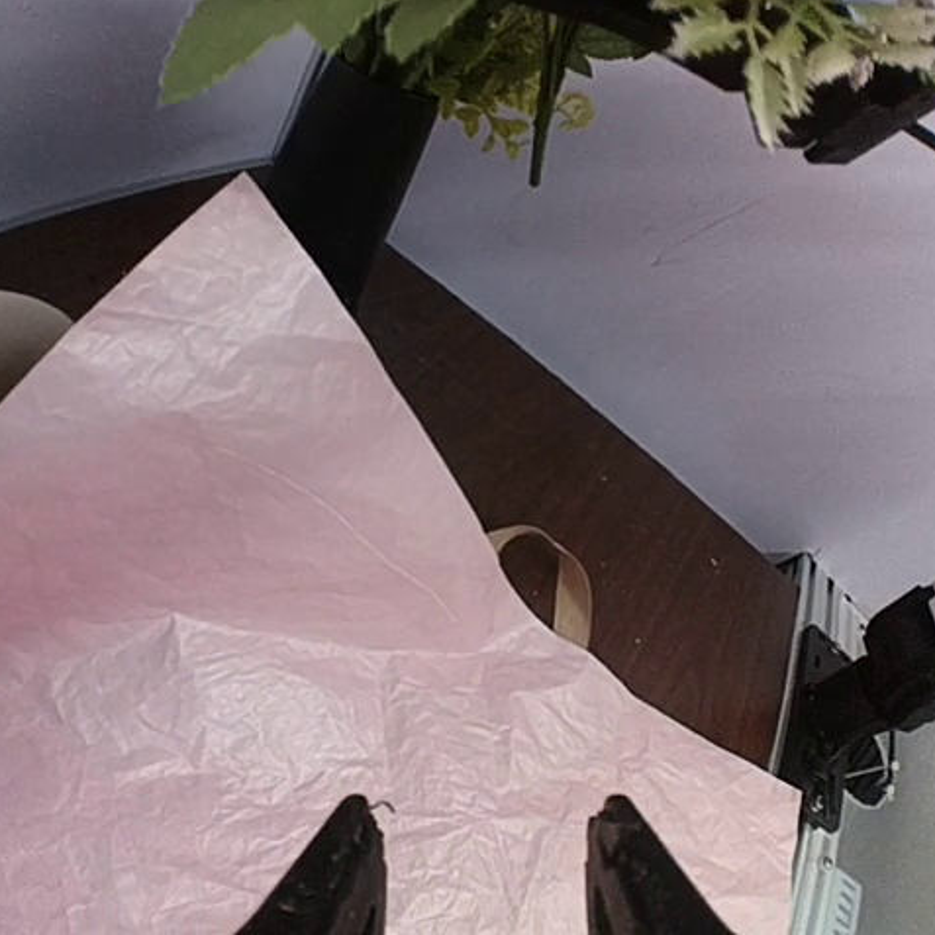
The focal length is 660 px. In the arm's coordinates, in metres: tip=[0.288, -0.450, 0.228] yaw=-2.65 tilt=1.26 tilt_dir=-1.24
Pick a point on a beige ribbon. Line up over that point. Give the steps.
Beige ribbon: at (573, 592)
Spot straight below the gripper: (261, 926)
Gap right in the image ≈ 0.166 m
Gap up in the image ≈ 0.232 m
Image right, in the arm's axes = (cos(yaw), sin(yaw)) = (cos(-2.65), sin(-2.65)) = (-0.882, -0.472)
Image up, in the arm's axes = (-sin(yaw), cos(yaw)) = (0.472, -0.882)
Move = gap right × image right + gap up × image up = 0.166 × (-0.882, -0.472) + 0.232 × (0.472, -0.882) = (-0.037, -0.283) m
New position = tip + move = (0.288, -0.450) + (-0.037, -0.283) = (0.251, -0.733) m
Distance to move = √((-0.037)² + (-0.283)²) = 0.285 m
Lined up before moving (within 0.02 m)? 0.285 ≥ 0.02, so no
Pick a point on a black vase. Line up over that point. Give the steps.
Black vase: at (347, 161)
Spot straight below the gripper: (261, 926)
Gap right in the image ≈ -0.070 m (measured parallel to the ground, though from here the point appears right of the landing spot)
Gap up in the image ≈ 0.333 m
Image right, in the arm's axes = (cos(yaw), sin(yaw)) = (cos(-2.65), sin(-2.65)) = (-0.882, -0.472)
Image up, in the arm's axes = (-sin(yaw), cos(yaw)) = (0.472, -0.882)
Move = gap right × image right + gap up × image up = -0.070 × (-0.882, -0.472) + 0.333 × (0.472, -0.882) = (0.219, -0.261) m
New position = tip + move = (0.288, -0.450) + (0.219, -0.261) = (0.507, -0.711) m
Distance to move = √(0.219² + (-0.261)²) = 0.341 m
Lined up before moving (within 0.02 m)? 0.341 ≥ 0.02, so no
